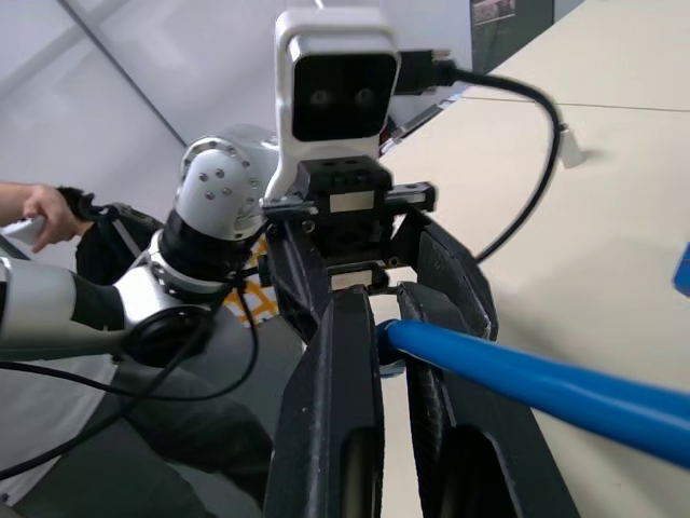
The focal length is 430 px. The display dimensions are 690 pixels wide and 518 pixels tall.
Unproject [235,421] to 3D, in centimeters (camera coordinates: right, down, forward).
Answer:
(-21.9, 34.0, 89.1)

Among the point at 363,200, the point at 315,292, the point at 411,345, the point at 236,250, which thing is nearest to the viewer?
the point at 411,345

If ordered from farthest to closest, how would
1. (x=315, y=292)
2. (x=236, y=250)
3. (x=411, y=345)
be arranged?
(x=236, y=250) > (x=315, y=292) > (x=411, y=345)

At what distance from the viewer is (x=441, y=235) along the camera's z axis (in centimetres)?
16.5

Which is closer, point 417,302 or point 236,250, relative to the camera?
point 417,302

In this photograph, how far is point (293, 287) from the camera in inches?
5.39

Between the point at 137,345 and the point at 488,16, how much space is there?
1.102 metres

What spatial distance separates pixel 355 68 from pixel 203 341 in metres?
0.253

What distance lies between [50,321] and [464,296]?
27.2cm

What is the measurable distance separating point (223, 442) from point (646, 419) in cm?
94.3

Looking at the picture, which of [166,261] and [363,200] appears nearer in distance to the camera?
[363,200]

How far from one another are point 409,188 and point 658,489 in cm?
16.2

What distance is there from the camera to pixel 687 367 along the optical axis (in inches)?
7.83

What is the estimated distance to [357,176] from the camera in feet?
0.555

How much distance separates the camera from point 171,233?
0.960ft

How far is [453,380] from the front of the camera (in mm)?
64

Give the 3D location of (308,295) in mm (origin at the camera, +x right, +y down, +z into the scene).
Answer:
(-9, 10, 124)

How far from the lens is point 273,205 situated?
6.43 inches

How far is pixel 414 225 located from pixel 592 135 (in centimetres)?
30.5

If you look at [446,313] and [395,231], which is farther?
[395,231]

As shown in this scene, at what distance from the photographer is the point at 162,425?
785 mm

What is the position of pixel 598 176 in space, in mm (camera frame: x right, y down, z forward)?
(207, -67, 335)

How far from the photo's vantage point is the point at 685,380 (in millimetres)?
196
